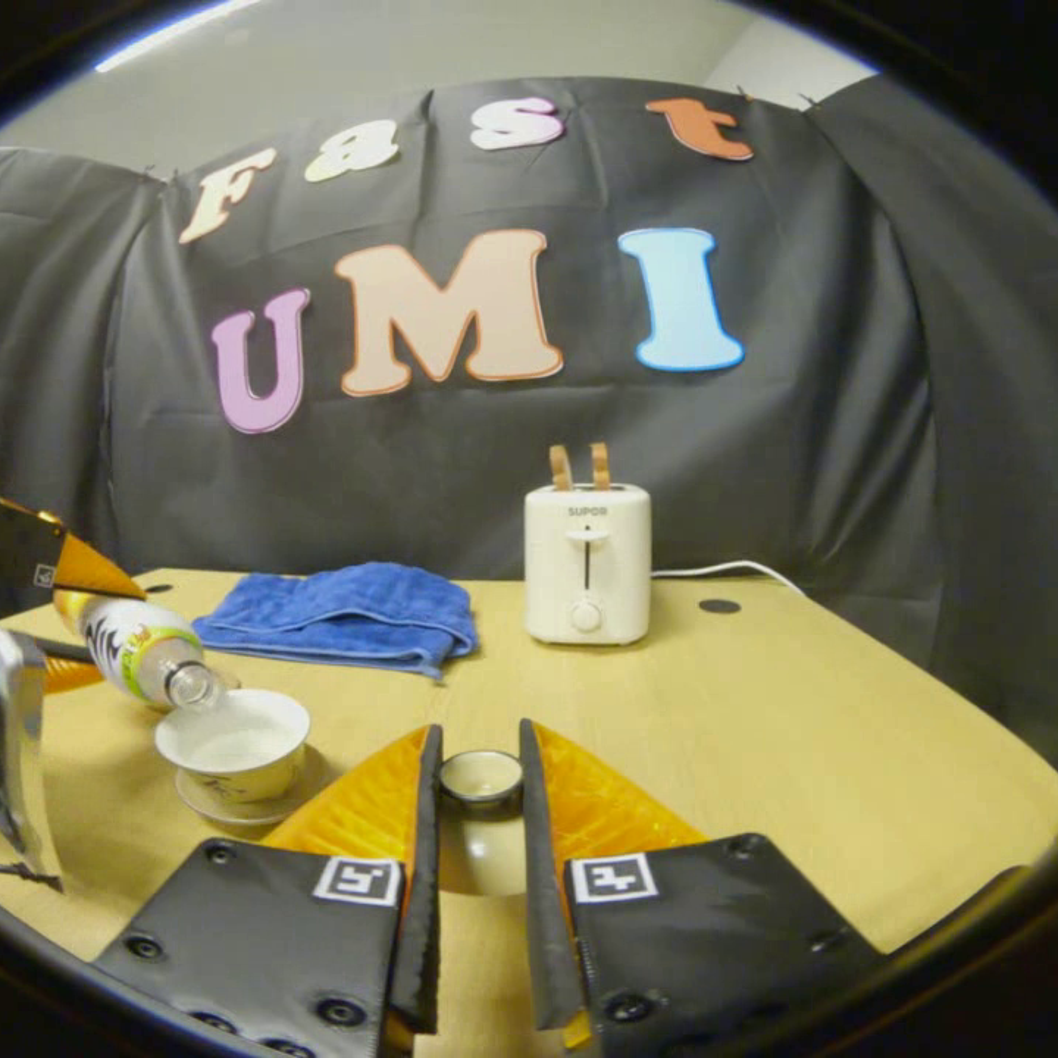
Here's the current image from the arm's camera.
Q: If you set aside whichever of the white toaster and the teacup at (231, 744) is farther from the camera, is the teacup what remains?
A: yes
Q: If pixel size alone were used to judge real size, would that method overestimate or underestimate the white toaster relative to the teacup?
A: underestimate
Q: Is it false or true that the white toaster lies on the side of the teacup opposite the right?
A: false
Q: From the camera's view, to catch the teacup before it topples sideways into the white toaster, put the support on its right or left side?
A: right
